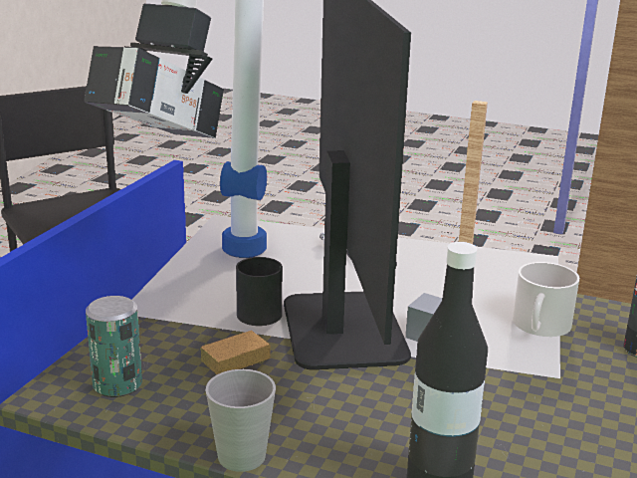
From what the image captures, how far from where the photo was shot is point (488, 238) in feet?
13.220

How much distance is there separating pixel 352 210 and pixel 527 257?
1.731 feet

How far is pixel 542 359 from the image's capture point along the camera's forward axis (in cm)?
126.5

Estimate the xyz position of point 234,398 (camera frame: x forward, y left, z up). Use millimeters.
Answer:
(1050, 102, -194)

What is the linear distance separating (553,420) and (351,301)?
0.394 meters

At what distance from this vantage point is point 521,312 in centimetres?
133.9

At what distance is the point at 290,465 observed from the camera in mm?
1033

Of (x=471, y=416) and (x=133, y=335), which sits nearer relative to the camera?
(x=471, y=416)

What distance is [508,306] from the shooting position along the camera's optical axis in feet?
4.647

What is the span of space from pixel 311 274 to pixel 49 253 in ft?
1.442

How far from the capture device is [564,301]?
1.307 meters

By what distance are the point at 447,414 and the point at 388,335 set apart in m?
0.123

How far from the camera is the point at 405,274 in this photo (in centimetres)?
151.6

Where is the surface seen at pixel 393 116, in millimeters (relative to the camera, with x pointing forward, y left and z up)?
(921, -80, 131)

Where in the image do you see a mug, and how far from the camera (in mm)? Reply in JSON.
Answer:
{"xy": [544, 302], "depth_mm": 1306}

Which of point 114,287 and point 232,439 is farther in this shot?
point 114,287

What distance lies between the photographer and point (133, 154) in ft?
16.492

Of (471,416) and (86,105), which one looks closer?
(471,416)

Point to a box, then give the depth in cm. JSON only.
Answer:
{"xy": [235, 353], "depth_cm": 121.7}
